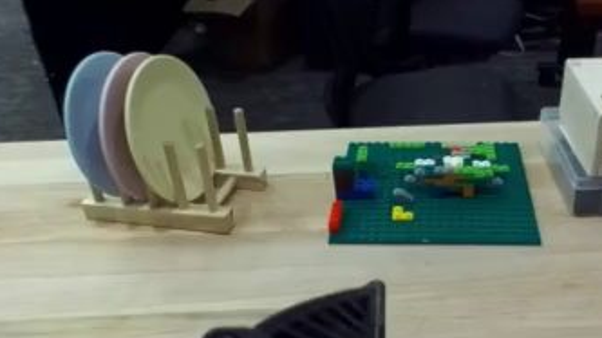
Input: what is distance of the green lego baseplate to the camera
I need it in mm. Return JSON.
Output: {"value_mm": 532}
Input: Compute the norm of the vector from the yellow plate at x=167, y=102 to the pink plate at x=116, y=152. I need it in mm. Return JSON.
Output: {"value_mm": 61}
